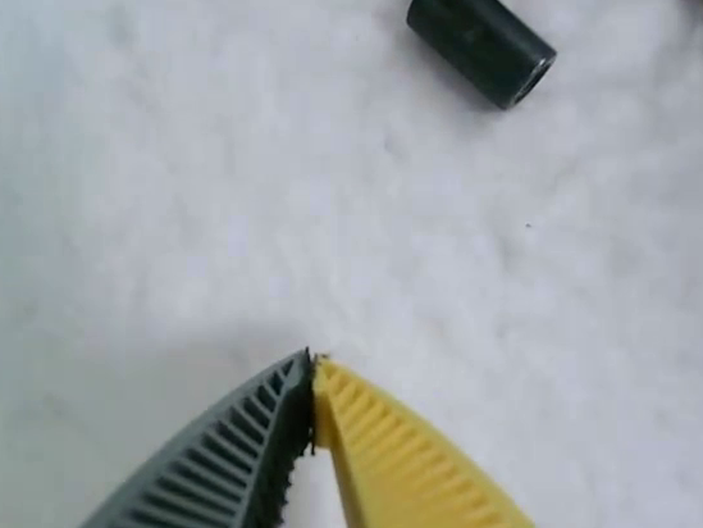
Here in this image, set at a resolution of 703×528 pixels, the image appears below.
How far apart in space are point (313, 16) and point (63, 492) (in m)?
0.129

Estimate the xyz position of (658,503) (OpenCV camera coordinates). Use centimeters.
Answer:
(6.9, 5.4, 13.2)

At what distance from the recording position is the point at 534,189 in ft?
0.457

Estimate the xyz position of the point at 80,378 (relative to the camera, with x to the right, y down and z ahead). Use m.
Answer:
(-0.064, 0.027, 0.137)

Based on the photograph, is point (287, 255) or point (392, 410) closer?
point (392, 410)

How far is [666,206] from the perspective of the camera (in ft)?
0.454

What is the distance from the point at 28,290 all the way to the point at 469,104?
0.116m

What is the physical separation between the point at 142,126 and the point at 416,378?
91 millimetres

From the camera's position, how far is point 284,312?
5.41 inches

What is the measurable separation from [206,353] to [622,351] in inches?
3.82

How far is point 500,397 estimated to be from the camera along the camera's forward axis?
0.135 metres

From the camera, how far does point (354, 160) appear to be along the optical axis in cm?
14.1

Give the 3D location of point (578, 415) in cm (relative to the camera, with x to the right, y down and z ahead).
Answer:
(5.2, 3.5, 13.4)

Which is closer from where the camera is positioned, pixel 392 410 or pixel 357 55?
pixel 392 410

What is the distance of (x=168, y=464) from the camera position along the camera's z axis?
0.092 meters

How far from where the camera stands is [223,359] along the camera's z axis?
0.448 ft

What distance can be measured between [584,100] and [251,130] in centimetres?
8.1

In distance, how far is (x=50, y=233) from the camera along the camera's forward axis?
0.462 ft

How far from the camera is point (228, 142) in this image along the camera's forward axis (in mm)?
142

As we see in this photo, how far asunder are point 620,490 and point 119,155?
14.2 cm

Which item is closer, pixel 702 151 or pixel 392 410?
pixel 392 410
